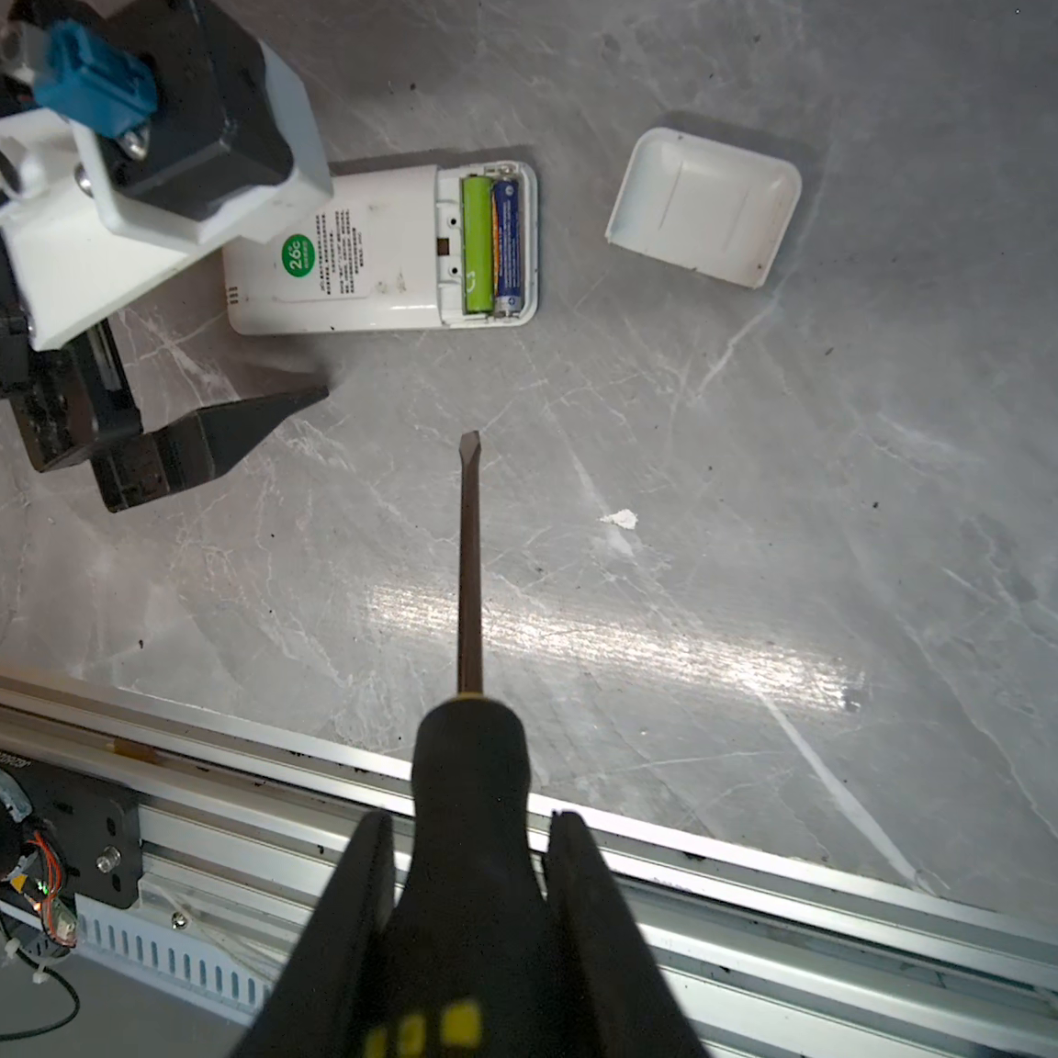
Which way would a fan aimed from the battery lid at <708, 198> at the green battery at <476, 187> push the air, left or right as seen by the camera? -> left
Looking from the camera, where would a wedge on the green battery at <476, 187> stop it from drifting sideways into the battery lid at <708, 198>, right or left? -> right
